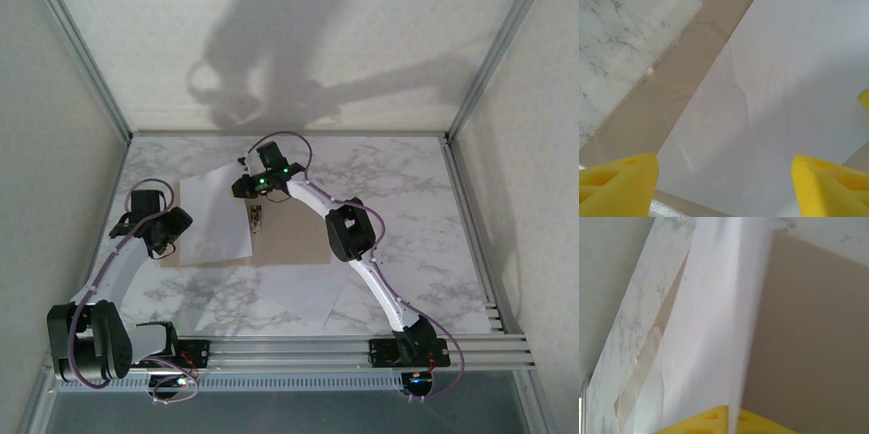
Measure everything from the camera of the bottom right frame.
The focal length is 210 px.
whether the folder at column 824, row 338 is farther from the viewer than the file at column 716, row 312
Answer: No
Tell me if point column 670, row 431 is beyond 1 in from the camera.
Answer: Yes
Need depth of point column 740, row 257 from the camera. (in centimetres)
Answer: It's about 18.6 cm away.
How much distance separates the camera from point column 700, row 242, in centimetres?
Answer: The depth is 23.2 cm.
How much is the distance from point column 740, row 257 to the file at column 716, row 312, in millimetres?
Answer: My estimate is 52 mm.
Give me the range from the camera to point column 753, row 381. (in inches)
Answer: Point column 753, row 381 sits about 5.6 in away.
